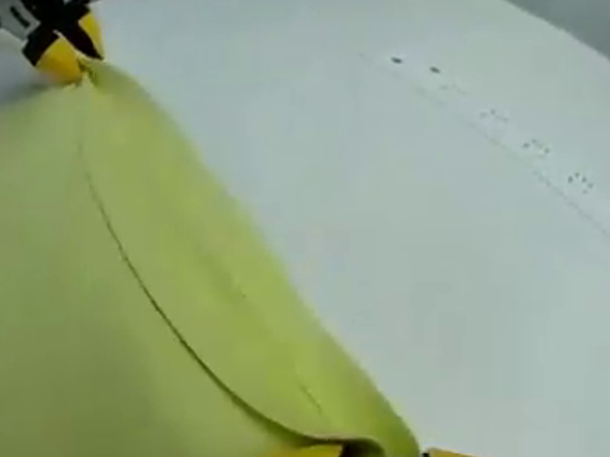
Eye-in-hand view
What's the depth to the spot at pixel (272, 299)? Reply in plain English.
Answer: Close to 15.3 centimeters.
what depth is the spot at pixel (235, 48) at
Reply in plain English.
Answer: Around 31.3 centimeters.
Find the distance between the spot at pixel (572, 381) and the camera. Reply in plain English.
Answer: The depth is 12.9 centimeters.
